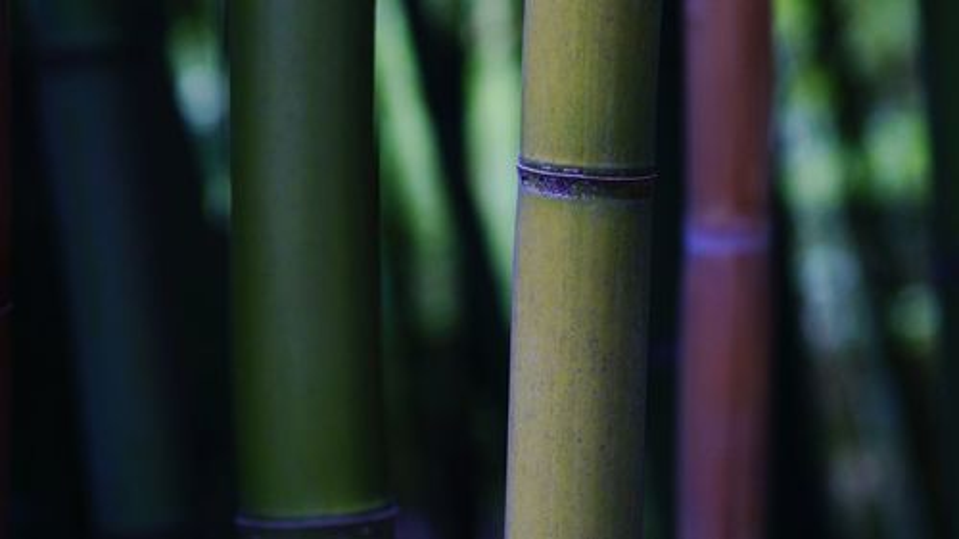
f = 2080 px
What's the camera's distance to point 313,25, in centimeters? 88.0 cm.
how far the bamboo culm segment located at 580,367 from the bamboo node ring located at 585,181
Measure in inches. I get 2.8 in.
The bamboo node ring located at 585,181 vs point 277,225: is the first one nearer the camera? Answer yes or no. yes
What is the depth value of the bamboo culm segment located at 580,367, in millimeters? I'd say 787 mm.
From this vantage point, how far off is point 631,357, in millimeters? I'd estimate 796 mm.
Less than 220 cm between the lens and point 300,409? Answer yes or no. yes
